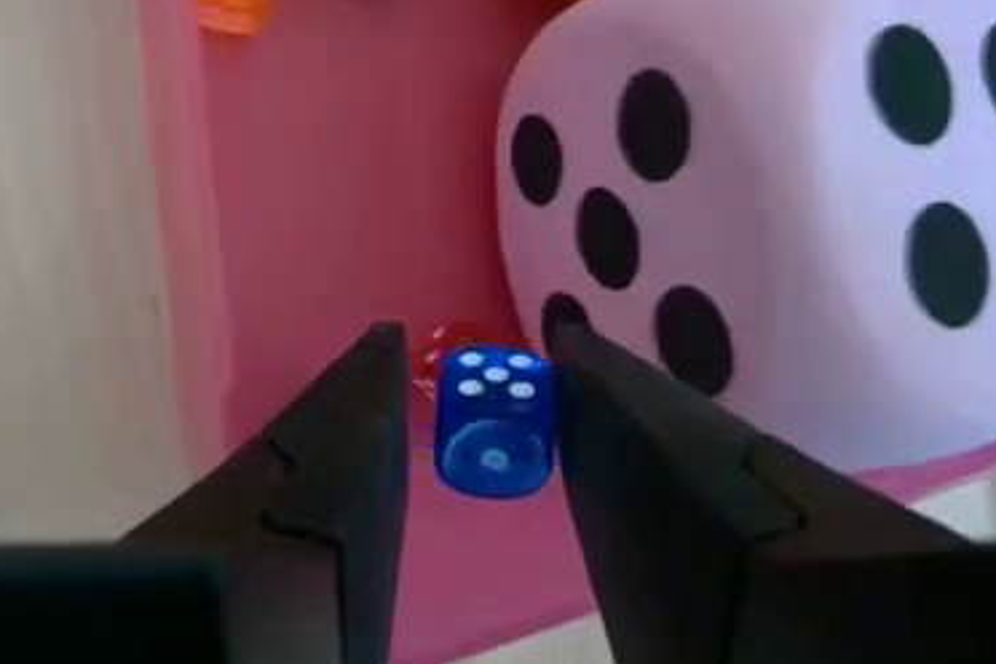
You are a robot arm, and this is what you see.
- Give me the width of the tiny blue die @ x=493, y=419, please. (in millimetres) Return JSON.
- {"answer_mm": 14}
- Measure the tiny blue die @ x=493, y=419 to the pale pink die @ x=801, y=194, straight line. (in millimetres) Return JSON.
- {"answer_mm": 54}
